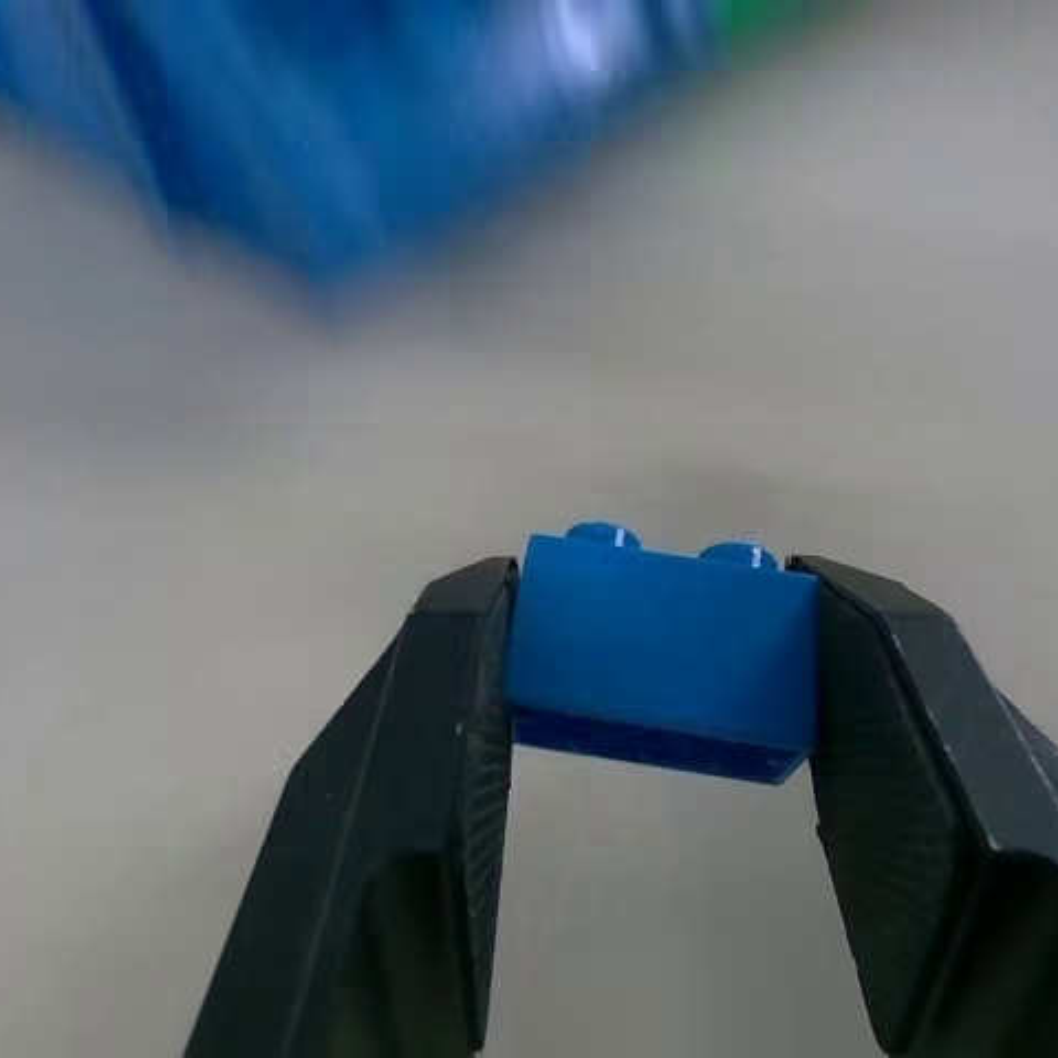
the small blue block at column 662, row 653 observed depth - 3 inches
